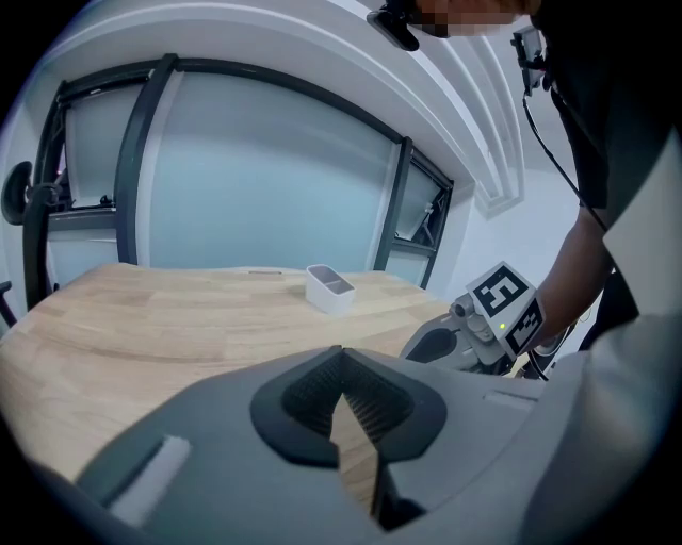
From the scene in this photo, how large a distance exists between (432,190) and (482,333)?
2032 millimetres

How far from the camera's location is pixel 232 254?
858mm

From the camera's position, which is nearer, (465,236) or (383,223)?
(383,223)

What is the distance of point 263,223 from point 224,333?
0.80 meters

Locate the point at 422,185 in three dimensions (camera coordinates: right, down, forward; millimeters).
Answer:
(891, -931, 1528)

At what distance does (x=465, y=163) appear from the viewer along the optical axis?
1165 mm

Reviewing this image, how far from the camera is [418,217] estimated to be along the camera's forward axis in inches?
71.12

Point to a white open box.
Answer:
(327, 287)

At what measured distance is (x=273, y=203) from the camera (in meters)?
0.88

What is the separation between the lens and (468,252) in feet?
5.74

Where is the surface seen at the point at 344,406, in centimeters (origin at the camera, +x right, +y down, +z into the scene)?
(0.5, 18.5, 18.0)

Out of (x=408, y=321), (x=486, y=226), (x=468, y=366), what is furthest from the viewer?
(x=486, y=226)

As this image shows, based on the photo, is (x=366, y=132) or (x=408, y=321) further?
(x=366, y=132)

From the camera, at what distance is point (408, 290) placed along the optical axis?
0.72 m

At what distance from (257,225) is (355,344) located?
0.88 metres

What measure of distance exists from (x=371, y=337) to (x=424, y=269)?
1.87 metres

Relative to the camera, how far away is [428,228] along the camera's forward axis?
1838 millimetres

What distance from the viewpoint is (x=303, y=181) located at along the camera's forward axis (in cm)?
91.9
